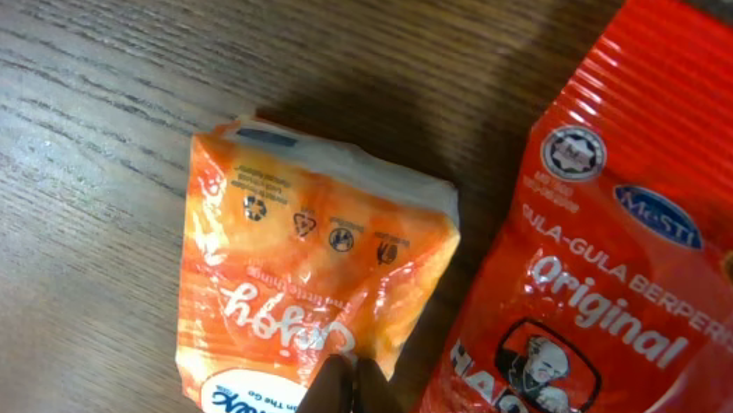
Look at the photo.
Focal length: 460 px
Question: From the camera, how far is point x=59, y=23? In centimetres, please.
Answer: 10.7 cm

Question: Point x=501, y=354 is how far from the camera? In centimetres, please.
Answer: 8.8 cm

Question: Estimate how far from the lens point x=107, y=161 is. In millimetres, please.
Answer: 122 mm

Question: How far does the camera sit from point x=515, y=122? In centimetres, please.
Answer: 9.5 cm

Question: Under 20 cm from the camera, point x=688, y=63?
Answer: yep

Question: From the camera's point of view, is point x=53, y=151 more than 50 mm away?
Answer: yep

